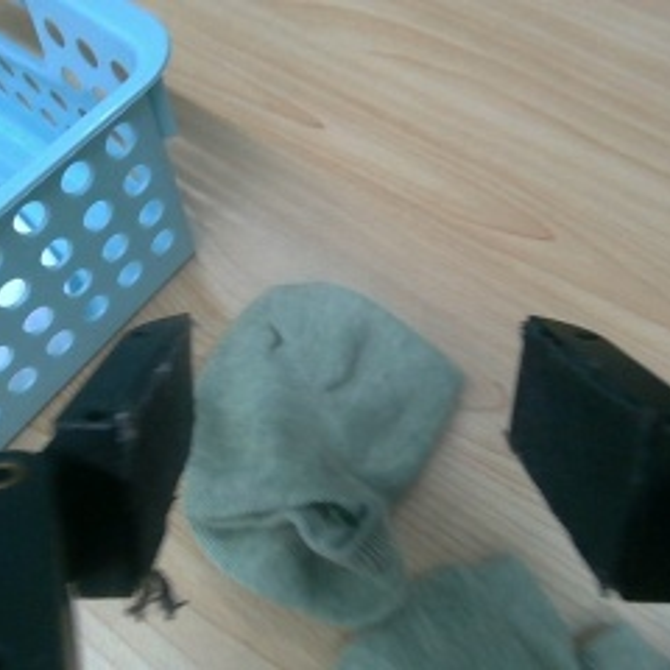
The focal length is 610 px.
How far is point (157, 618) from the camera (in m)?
0.167
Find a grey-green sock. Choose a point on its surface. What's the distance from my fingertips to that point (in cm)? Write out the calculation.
Where the fingertips would meet: pixel (342, 369), depth ≈ 11.2 cm
Grey-green sock: pixel (328, 386), depth ≈ 16.9 cm
Forward = object depth − fingertip depth = 16.9 − 11.2 = 5.7 cm
Right of the fingertips ≈ 0.0 cm
Down from the fingertips ≈ 0.8 cm
Total distance = √(forward² + right² + down²) = √(5.7² + 0.0² + 0.8²) = 5.8 cm
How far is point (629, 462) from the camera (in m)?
0.071
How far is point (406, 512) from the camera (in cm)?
17.5
